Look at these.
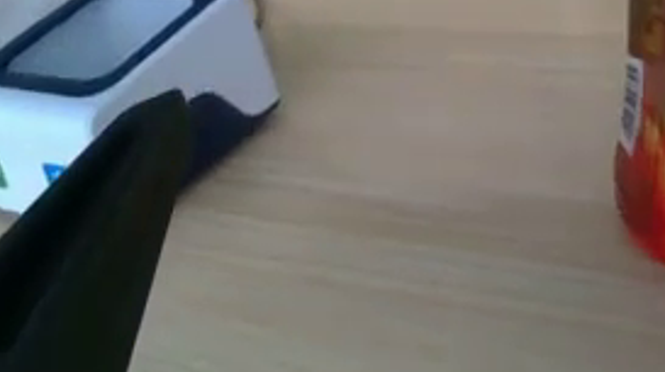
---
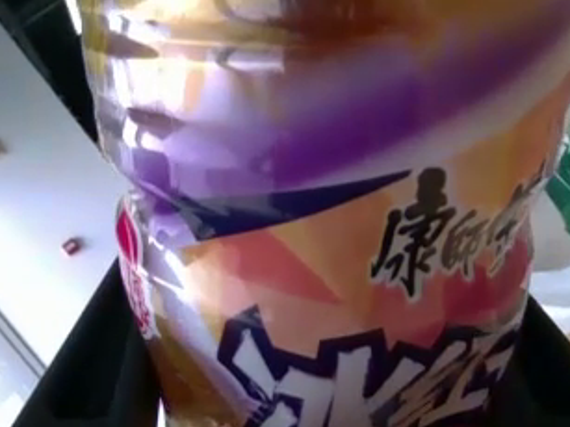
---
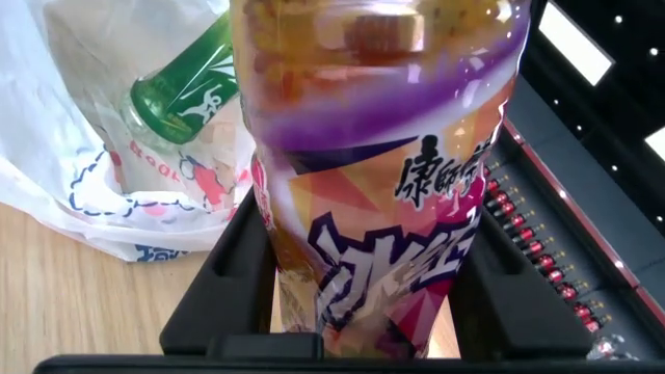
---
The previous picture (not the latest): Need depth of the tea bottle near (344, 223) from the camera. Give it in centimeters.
6.8 centimeters from the camera.

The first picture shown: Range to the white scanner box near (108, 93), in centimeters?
The white scanner box near (108, 93) sits about 32.0 centimeters away.

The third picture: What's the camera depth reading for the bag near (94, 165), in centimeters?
I'd estimate 19.9 centimeters.

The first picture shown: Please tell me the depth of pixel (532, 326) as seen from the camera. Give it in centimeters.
23.6 centimeters.

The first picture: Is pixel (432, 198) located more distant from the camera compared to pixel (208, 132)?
No

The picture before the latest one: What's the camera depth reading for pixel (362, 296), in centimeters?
Roughly 7.2 centimeters.

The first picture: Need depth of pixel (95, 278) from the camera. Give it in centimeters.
The camera is 9.3 centimeters from pixel (95, 278).

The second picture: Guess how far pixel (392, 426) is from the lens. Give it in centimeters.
8.2 centimeters from the camera.

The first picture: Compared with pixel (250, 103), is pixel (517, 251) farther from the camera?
No

